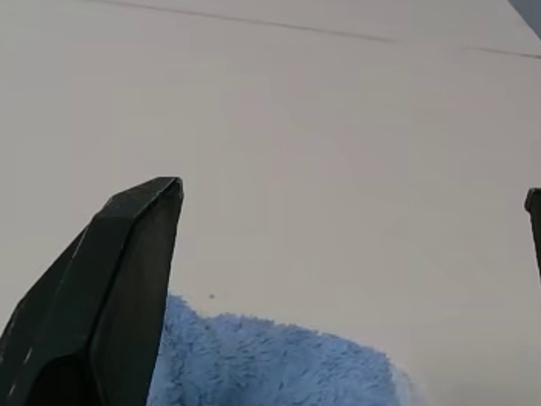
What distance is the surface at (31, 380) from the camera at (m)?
It's roughly 0.071 metres from the lens.
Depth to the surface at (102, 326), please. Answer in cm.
Looks like 8.0 centimetres.
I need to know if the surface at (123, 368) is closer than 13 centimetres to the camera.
Yes
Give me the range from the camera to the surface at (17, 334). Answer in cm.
Depth: 7.7 centimetres.
